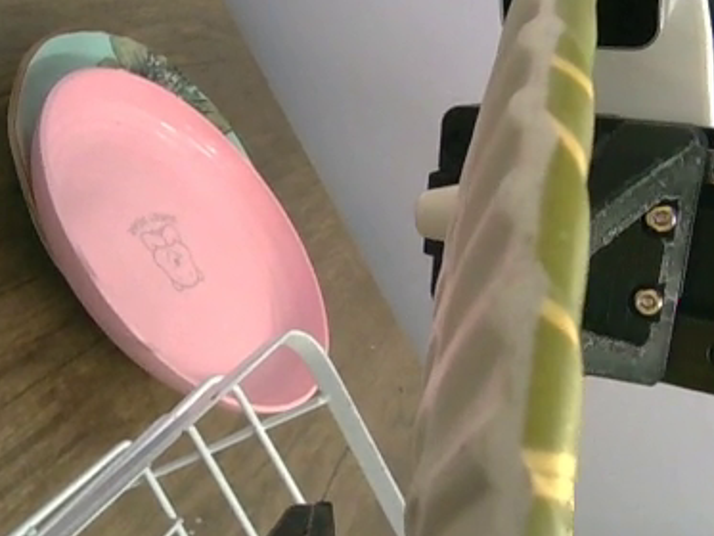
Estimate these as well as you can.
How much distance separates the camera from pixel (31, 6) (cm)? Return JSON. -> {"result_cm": 41}
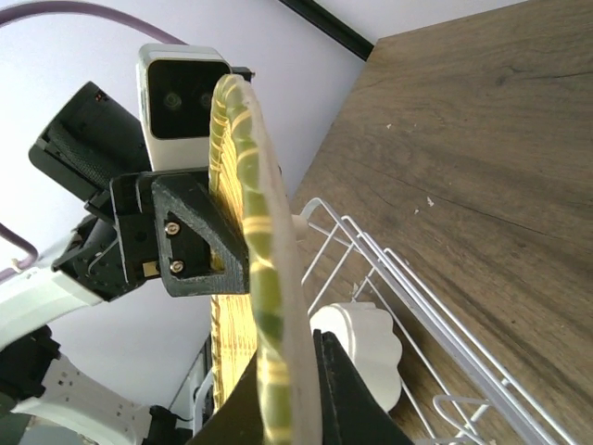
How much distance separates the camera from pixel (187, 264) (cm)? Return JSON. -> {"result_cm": 19}
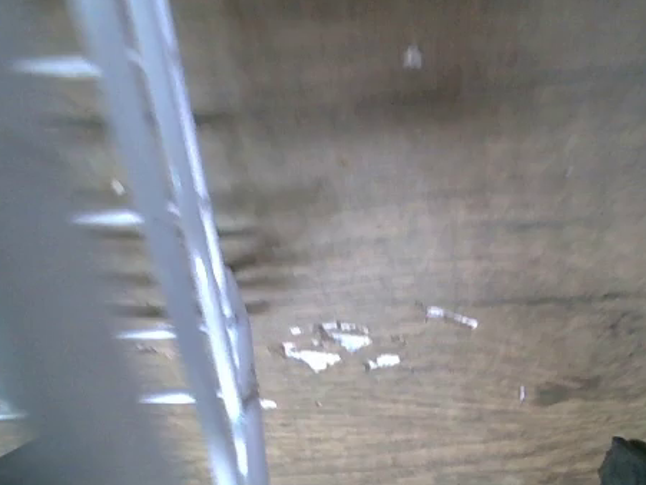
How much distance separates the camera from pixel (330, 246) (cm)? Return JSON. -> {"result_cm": 15}
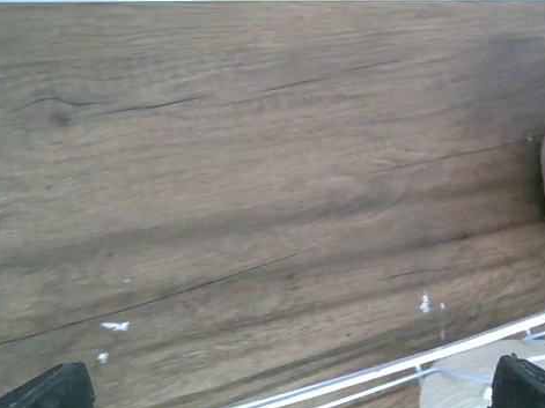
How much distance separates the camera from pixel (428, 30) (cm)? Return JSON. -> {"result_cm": 46}
